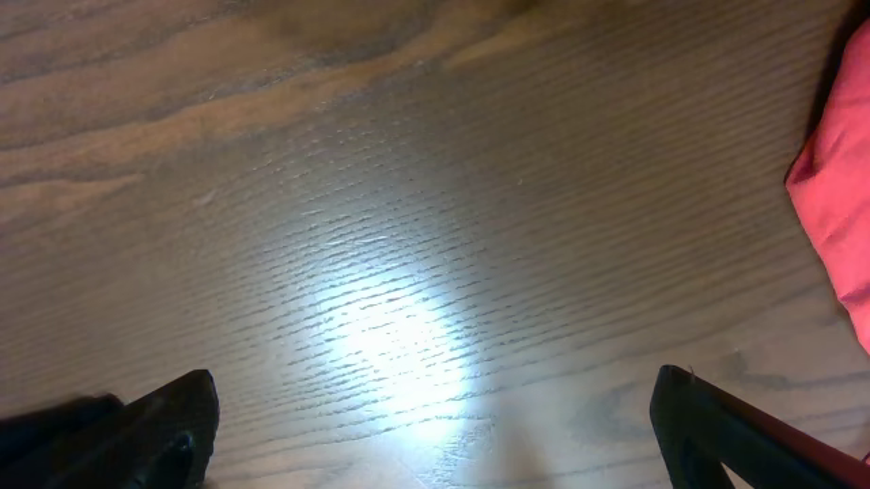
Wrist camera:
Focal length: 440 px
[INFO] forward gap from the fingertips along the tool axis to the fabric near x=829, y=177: 5 inches.
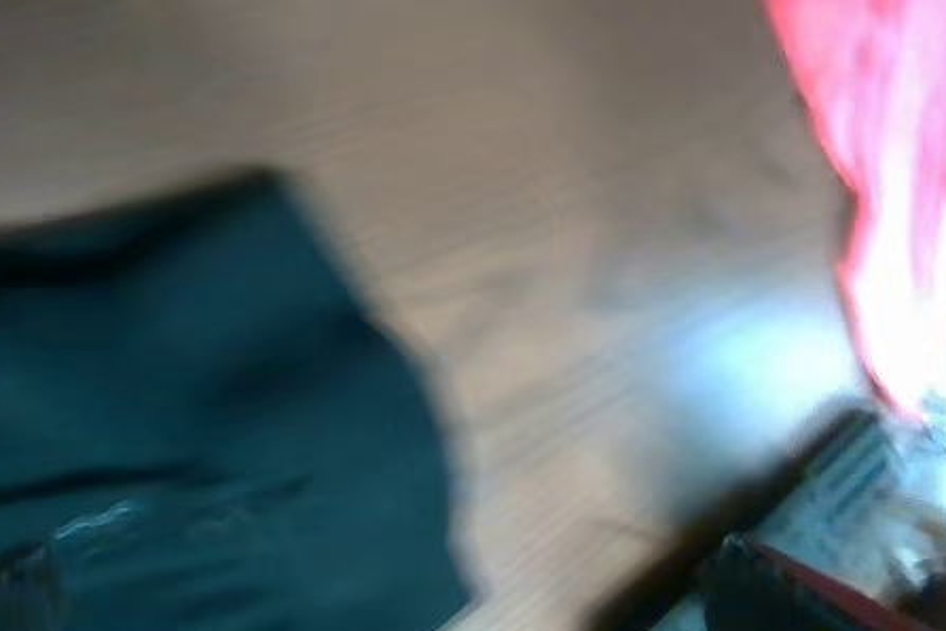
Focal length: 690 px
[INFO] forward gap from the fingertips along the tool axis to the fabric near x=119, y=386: 6 inches.
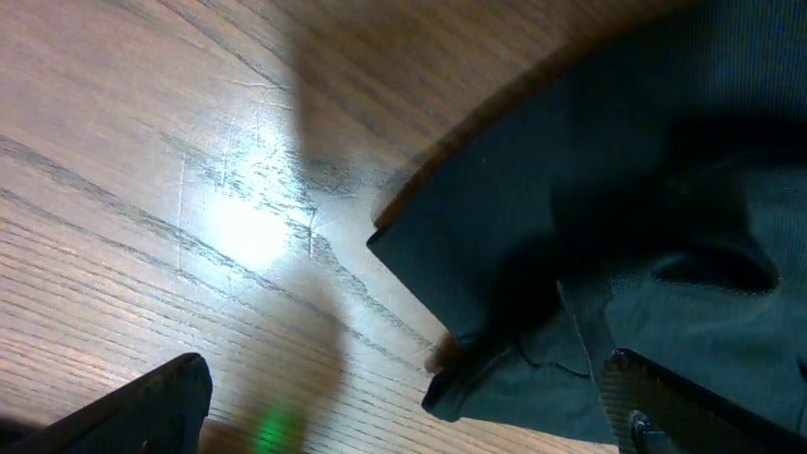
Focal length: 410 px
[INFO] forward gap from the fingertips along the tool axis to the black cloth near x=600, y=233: 3 inches.
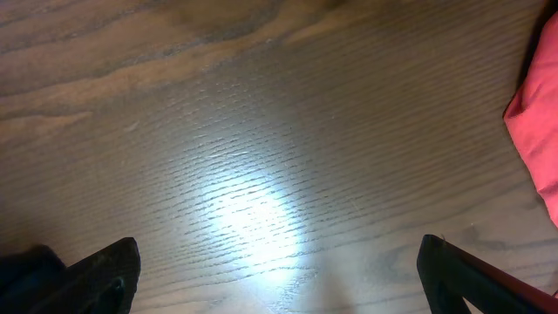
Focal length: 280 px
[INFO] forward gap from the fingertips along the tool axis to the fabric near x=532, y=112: 5 inches.
